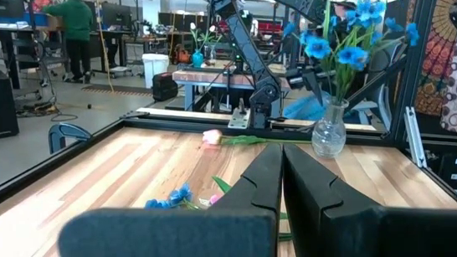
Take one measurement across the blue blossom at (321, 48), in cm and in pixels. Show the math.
Real span ≈ 5.3 cm
Opposite edges: (306, 44), (331, 52)
Span in the image = √((331 - 306)² + (52 - 44)²) = 26 px
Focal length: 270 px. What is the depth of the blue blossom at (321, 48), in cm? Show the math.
Distance from the camera = focal length × real span / span in the image = 270 × 5.3 / 26 = 55.0 cm
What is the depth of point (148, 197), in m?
0.434
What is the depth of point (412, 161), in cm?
62.5
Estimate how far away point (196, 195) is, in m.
0.448
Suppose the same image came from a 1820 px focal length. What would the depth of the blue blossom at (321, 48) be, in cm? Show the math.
Distance from the camera = focal length × real span / span in the image = 1820 × 5.3 / 26 = 371.0 cm
